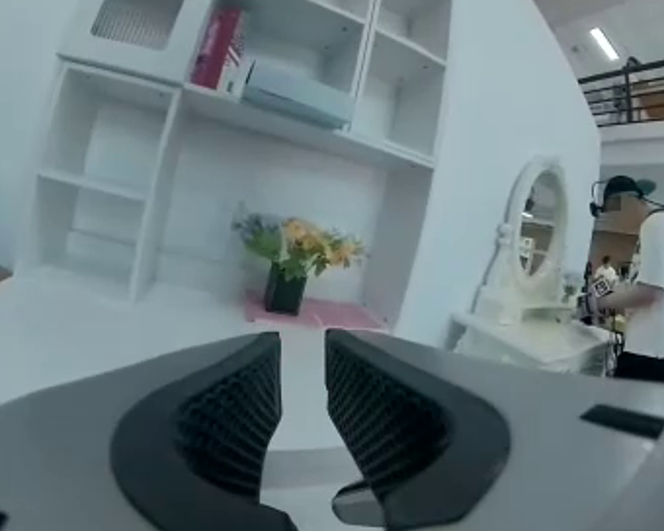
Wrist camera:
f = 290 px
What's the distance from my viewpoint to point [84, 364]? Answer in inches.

14.5 in

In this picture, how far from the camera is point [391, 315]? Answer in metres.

0.910 m

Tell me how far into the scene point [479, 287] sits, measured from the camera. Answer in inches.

54.2 in

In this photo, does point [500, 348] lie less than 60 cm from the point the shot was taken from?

no

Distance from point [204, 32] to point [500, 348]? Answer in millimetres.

1511 mm

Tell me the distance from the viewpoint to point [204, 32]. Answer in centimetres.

50.4 cm

